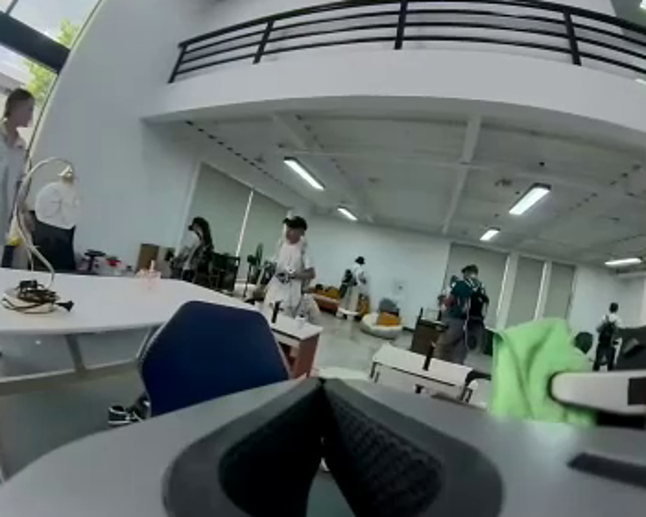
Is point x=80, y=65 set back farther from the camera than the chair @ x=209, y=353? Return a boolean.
true

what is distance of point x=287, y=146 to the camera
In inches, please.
155.4 inches

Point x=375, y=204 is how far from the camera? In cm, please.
537.0 centimetres

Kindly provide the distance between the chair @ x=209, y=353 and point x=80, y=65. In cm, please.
369.6 centimetres

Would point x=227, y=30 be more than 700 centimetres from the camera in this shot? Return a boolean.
false

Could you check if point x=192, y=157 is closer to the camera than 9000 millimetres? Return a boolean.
true

